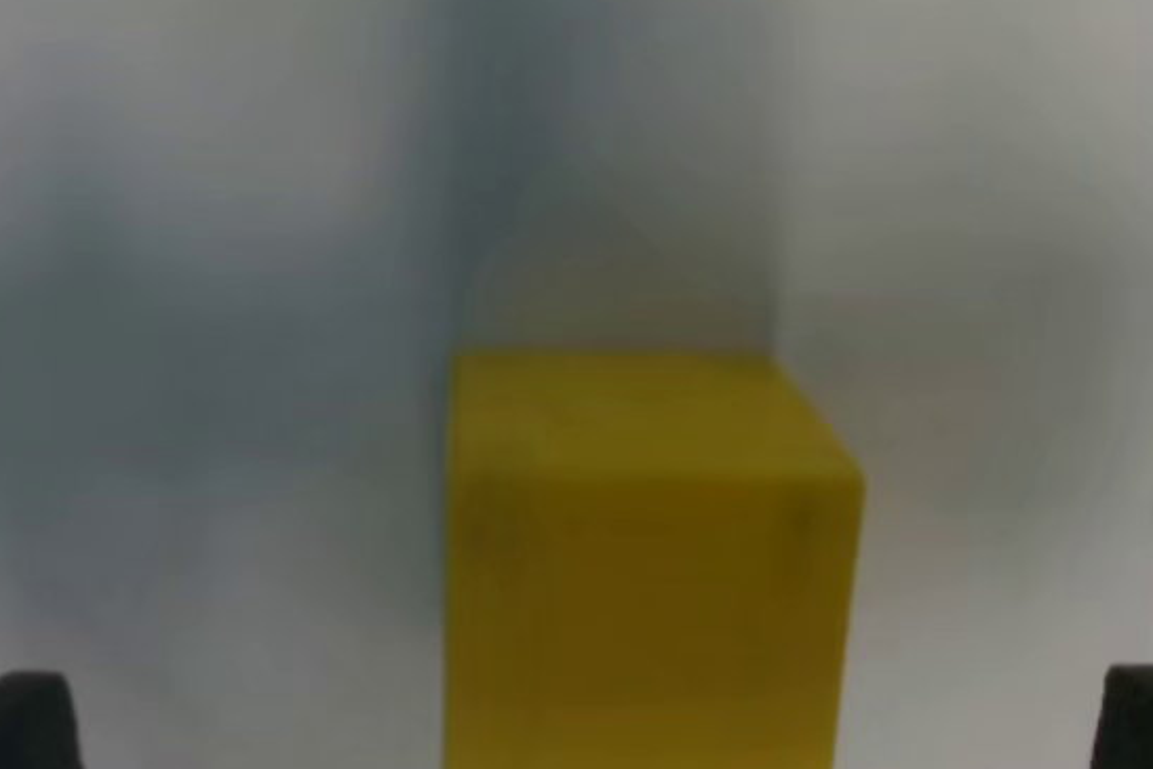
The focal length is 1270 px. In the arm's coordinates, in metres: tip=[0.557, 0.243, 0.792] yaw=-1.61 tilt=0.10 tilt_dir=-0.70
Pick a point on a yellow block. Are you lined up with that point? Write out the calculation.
Yellow block: pixel (658, 506)
Spot straight below the gripper: (599, 654)
Gap right in the image ≈ 0.005 m
Gap up in the image ≈ 0.016 m
Image right, in the arm's axes = (cos(yaw), sin(yaw)) = (cos(-1.61), sin(-1.61)) = (-0.039, -0.999)
Image up, in the arm's axes = (-sin(yaw), cos(yaw)) = (0.999, -0.039)
Move = gap right × image right + gap up × image up = 0.005 × (-0.039, -0.999) + 0.016 × (0.999, -0.039) = (0.016, -0.006) m
Target = tip + move = (0.557, 0.243) + (0.016, -0.006) = (0.573, 0.237) m
Distance to move = √(0.016² + (-0.006)²) = 0.017 m
Lined up (within 0.02 m)? 0.017 < 0.02, so yes
